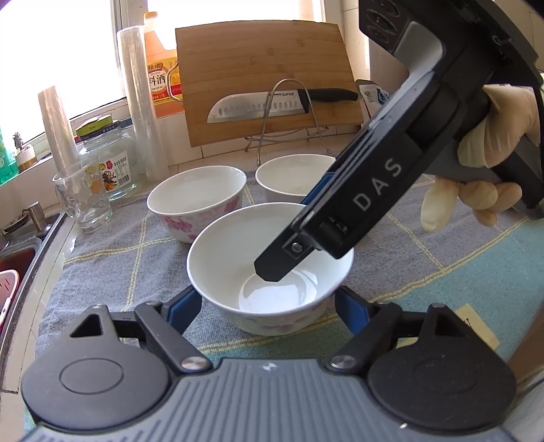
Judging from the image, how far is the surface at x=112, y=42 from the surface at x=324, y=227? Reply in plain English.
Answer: Close to 70.6 cm.
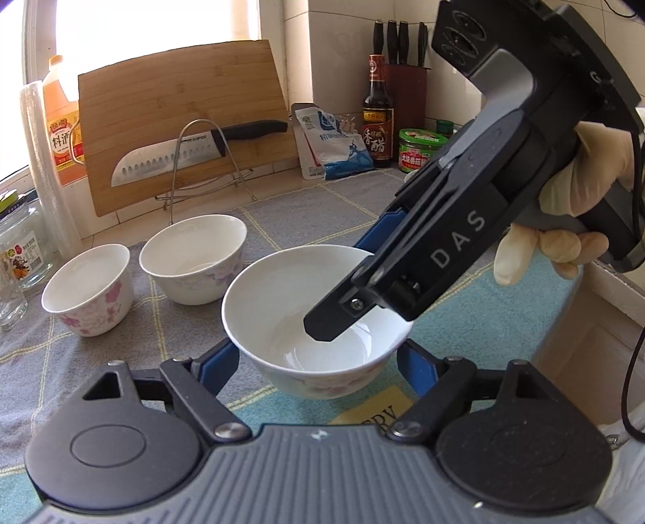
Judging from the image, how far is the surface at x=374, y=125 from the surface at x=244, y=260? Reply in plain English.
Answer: Close to 41.0 cm.
